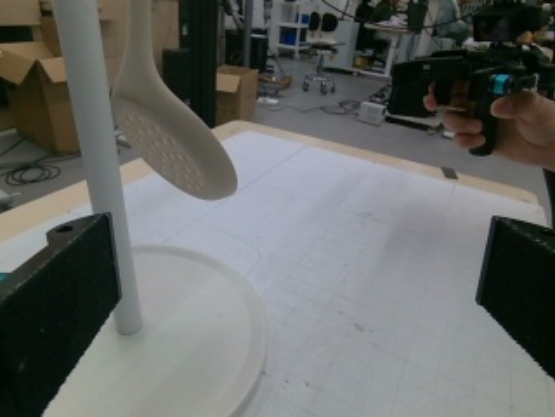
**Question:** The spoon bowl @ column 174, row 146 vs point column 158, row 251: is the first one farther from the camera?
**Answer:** Nope

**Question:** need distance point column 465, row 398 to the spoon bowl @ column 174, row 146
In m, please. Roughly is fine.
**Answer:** Approx. 0.26 m

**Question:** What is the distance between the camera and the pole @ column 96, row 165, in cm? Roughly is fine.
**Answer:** Approx. 20 cm

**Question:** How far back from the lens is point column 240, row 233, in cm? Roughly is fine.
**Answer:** Approx. 42 cm

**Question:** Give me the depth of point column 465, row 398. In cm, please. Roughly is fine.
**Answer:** Approx. 27 cm

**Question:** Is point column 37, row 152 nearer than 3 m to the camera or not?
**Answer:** Yep

